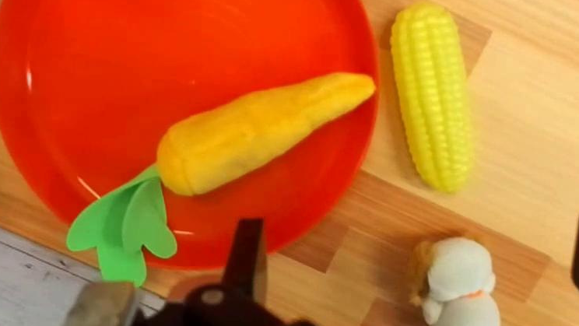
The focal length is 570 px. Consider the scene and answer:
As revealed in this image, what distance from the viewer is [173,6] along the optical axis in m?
0.284

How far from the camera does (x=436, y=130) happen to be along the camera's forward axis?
26.5 centimetres

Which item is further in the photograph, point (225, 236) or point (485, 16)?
point (225, 236)

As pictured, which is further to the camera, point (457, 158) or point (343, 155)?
point (343, 155)

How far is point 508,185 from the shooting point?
29.5 centimetres

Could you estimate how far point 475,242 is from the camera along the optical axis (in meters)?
0.281

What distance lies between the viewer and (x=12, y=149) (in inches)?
11.34

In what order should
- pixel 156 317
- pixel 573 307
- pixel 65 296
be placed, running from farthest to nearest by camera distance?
pixel 573 307 > pixel 65 296 > pixel 156 317

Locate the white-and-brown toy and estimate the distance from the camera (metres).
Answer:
[463, 282], 0.273 metres

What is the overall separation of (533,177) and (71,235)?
0.768 ft

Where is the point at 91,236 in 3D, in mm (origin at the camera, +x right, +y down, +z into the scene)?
(-96, 36, 283)

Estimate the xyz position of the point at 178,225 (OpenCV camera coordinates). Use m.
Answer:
(-0.059, 0.033, 0.307)

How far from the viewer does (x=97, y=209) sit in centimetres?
28.0

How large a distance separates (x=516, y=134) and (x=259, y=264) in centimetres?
20.3

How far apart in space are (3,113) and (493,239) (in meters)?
0.257

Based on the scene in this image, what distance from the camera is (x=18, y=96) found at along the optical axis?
0.289 metres

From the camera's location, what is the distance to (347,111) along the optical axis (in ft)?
0.902

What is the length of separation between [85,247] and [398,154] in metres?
0.163
